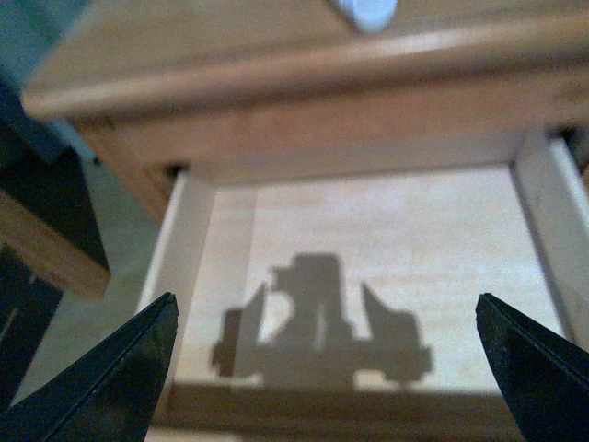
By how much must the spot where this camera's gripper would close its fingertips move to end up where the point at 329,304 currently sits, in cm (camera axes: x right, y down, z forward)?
(2.5, 5.3, 25.1)

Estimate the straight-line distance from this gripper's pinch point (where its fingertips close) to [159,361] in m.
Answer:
0.044

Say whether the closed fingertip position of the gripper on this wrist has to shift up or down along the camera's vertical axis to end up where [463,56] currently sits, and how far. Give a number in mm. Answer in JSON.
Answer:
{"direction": "up", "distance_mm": 122}

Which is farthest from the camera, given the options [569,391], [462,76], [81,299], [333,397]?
[81,299]

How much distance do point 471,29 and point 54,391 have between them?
0.254 metres

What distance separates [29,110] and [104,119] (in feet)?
0.165

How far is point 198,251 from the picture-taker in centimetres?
39.3

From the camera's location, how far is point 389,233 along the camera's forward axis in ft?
1.240

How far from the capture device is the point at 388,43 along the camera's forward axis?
219 millimetres

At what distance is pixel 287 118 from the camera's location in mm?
267

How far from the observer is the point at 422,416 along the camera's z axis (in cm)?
28.1

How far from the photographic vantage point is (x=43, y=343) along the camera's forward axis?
739 millimetres

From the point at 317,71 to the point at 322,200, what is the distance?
0.204m

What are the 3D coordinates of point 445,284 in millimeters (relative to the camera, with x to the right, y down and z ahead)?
(139, 54, 337)

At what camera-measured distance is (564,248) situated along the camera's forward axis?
29.4 cm

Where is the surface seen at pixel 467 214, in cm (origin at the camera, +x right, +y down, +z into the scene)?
(17.5, -1.1, 37.1)

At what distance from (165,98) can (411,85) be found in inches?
6.51

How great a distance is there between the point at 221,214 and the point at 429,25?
0.962 feet

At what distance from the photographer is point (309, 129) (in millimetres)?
272

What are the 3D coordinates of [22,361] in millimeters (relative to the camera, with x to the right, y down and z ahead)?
(-537, 268, 716)

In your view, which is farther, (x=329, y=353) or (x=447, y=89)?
(x=329, y=353)

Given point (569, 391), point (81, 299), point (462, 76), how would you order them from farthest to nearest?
point (81, 299) → point (462, 76) → point (569, 391)

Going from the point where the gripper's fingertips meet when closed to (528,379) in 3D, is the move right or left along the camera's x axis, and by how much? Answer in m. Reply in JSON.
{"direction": "right", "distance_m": 0.045}

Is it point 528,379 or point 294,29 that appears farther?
point 294,29

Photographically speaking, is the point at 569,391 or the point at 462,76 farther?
the point at 462,76

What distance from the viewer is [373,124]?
0.264 m

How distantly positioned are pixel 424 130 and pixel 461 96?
33 millimetres
